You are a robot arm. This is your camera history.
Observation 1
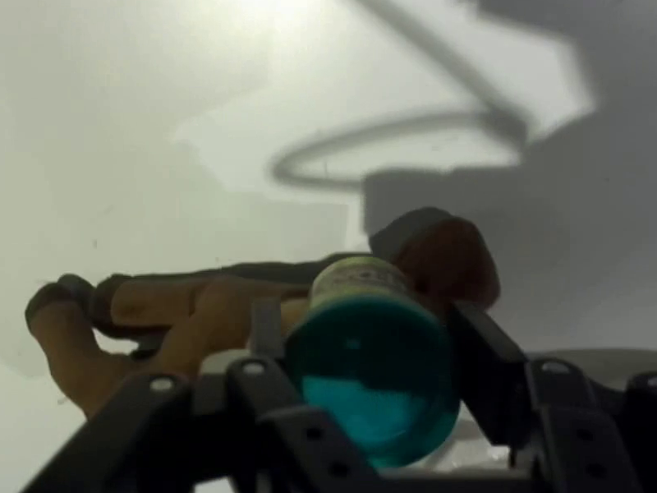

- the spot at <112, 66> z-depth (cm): 27
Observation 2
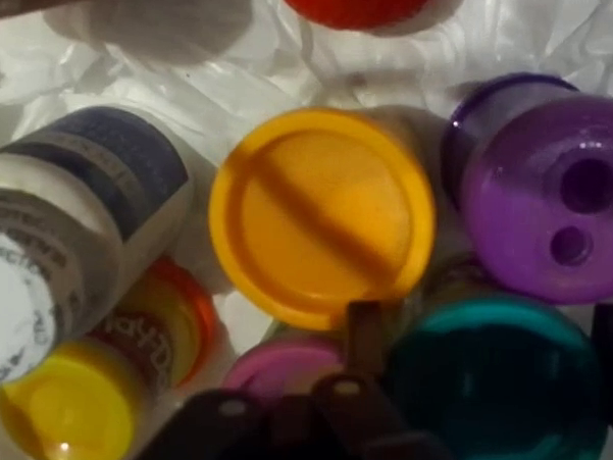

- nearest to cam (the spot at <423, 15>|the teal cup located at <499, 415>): teal cup located at <499, 415>
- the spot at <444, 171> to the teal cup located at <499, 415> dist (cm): 7
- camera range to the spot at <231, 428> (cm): 11
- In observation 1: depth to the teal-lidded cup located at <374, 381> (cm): 17
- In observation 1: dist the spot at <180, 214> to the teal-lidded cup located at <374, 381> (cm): 16
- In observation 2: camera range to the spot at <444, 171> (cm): 20
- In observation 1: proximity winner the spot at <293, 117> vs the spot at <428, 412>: spot at <428, 412>
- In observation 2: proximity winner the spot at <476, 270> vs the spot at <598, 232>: spot at <598, 232>
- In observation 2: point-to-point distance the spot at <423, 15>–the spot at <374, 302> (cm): 8
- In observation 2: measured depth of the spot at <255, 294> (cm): 17
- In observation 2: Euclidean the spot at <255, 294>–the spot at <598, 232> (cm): 8
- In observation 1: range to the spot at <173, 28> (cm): 26
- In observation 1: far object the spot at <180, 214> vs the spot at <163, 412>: spot at <180, 214>
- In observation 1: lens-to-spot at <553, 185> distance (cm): 27
